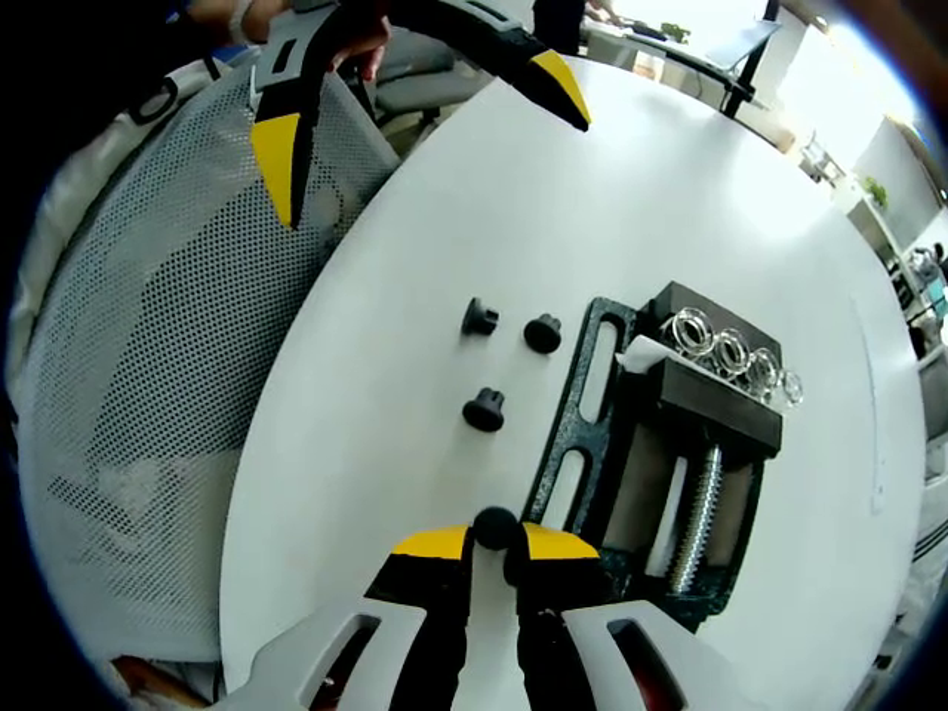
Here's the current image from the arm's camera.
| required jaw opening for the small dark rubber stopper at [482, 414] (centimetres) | 1.7 |
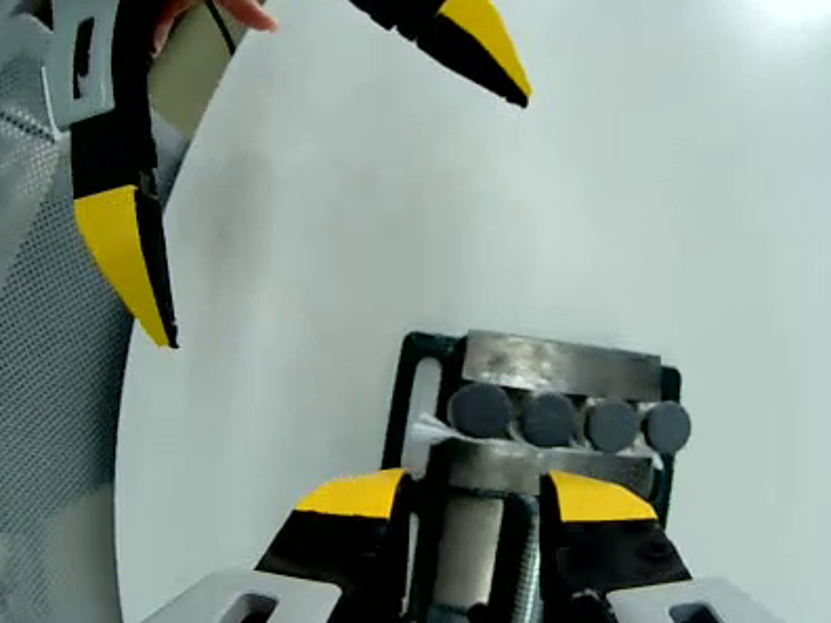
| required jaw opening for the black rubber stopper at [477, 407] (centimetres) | 2.1 |
